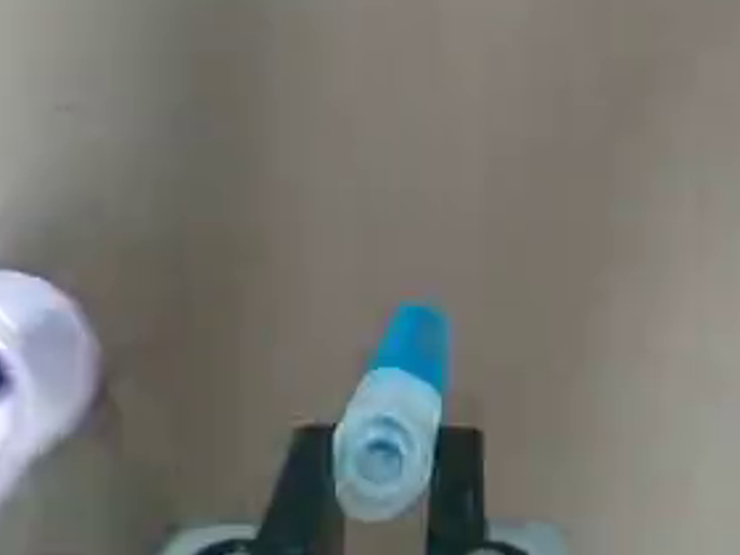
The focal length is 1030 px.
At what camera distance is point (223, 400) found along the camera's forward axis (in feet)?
1.551

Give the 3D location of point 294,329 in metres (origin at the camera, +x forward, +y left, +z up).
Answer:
(0.470, 0.033, -0.022)

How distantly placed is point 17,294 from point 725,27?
0.334 meters

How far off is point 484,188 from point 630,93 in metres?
0.081

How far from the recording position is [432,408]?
0.573ft

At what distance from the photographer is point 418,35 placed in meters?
0.458

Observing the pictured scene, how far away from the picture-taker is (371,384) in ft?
0.587

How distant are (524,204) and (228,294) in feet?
0.457

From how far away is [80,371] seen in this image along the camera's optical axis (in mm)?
462

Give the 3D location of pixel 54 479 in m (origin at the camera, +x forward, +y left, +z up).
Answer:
(0.476, 0.138, -0.088)

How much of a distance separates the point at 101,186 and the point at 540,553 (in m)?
0.331

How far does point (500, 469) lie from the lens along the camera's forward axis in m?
0.475

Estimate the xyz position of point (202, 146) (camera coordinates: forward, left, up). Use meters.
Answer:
(0.464, 0.075, 0.059)

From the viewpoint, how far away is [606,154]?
1.520 feet

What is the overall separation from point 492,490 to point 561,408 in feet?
0.158

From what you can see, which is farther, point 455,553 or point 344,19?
point 344,19

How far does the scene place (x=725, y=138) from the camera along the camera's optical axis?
0.462 m

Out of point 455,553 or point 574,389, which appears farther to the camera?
point 574,389

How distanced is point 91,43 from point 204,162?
0.242 ft

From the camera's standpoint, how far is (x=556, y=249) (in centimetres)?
46.7

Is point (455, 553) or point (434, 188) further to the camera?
point (434, 188)
